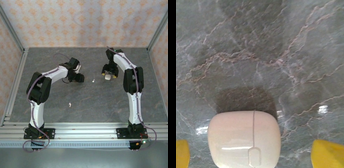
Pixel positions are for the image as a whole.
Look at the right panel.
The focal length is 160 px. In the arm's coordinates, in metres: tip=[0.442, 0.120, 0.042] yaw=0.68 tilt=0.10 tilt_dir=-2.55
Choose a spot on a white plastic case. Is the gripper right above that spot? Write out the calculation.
White plastic case: pixel (244, 141)
Where the gripper would land: (250, 146)
Gap right in the image ≈ -0.004 m
Gap up in the image ≈ 0.003 m
Image right, in the arm's axes = (cos(yaw), sin(yaw)) = (cos(0.68), sin(0.68)) = (0.778, 0.629)
Image up, in the arm's axes = (-sin(yaw), cos(yaw)) = (-0.629, 0.778)
Move = gap right · image right + gap up · image up = -0.004 · (0.778, 0.629) + 0.003 · (-0.629, 0.778) = (-0.005, 0.000) m
Target = tip + move = (0.442, 0.120) + (-0.005, 0.000) = (0.437, 0.120) m
Distance to move = √((-0.005)² + 0.000²) = 0.005 m
Lined up (within 0.02 m)? 0.005 < 0.02, so yes
